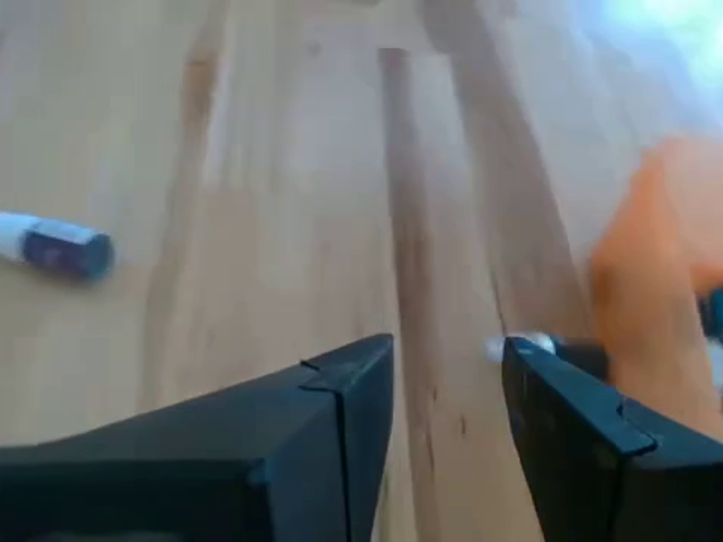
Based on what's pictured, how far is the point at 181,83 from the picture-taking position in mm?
259

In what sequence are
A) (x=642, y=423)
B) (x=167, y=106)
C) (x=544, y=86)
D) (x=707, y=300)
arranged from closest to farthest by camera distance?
(x=642, y=423)
(x=707, y=300)
(x=167, y=106)
(x=544, y=86)

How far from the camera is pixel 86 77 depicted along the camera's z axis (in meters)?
0.254

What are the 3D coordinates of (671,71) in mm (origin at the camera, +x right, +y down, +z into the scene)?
(217, -141, 322)

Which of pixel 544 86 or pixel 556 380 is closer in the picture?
pixel 556 380

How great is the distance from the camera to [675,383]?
158 millimetres

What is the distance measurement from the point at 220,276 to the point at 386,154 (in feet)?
0.342

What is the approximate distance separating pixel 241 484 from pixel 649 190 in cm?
20.5

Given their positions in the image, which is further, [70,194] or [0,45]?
[0,45]

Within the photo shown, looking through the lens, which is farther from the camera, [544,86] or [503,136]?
[544,86]

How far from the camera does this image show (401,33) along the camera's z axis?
0.304 meters

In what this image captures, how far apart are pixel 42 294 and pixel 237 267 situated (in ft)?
0.232

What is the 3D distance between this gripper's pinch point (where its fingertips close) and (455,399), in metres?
0.090

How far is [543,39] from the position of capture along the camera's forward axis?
320 millimetres

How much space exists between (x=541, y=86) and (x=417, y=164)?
0.112 meters

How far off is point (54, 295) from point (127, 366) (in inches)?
1.63

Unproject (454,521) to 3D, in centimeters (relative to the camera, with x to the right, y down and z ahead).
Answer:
(3.3, 8.8, 16.8)

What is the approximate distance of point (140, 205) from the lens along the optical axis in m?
0.220

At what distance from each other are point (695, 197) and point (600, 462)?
17.3 cm

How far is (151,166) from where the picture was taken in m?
0.231

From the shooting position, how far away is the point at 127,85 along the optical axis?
25.5 centimetres

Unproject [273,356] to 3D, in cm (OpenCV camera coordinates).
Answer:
(-3.3, 3.3, 19.2)

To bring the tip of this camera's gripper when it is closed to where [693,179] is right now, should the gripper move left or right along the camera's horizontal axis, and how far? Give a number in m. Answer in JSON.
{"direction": "right", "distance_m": 0.113}

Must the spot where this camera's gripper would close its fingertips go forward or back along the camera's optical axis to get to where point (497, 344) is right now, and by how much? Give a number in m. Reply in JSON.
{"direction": "forward", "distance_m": 0.097}

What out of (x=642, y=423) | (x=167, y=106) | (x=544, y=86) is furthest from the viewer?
(x=544, y=86)

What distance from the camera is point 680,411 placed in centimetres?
15.3

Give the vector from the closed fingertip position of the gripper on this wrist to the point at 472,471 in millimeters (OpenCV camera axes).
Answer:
(20, 55, 69)
